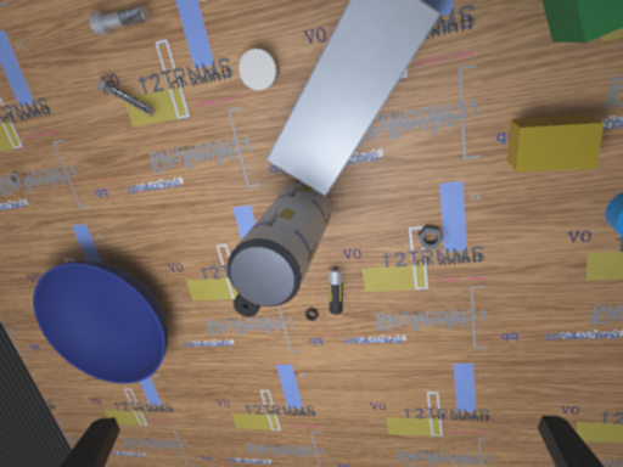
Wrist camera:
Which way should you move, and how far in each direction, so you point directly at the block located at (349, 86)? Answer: 21 millimeters to the right and 28 millimeters up
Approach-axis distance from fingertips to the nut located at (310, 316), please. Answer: 272 millimeters
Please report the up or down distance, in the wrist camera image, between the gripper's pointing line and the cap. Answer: 32 millimeters up
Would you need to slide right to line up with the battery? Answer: Yes
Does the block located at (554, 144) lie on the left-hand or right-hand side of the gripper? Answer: Right
